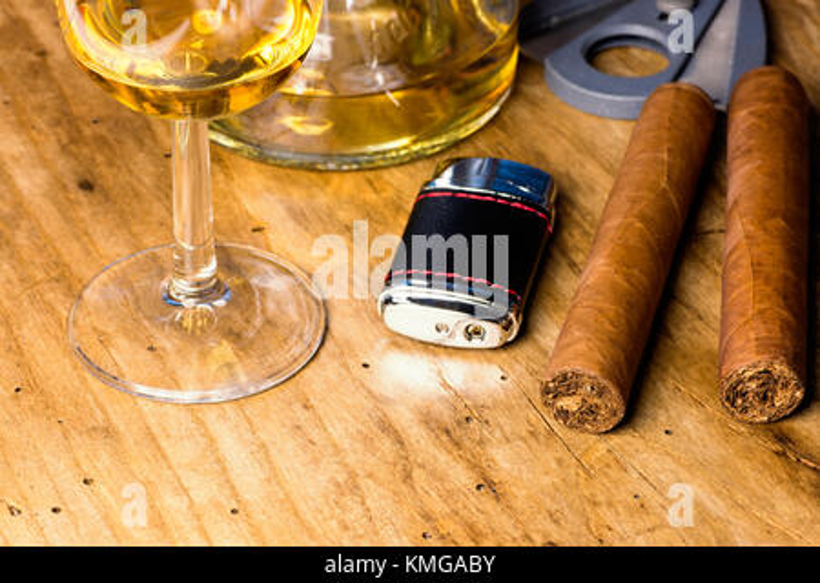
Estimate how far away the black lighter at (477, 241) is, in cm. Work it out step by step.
Endpoints: (500, 158), (439, 345)
True size ≈ 5.2 cm
Size in pixels = √((500 - 439)² + (345 - 158)²) = 197 px
Focal length ≈ 1820 px
Distance = focal length · true size / size in pixels = 1820 · 5.2 / 197 = 48.0 cm
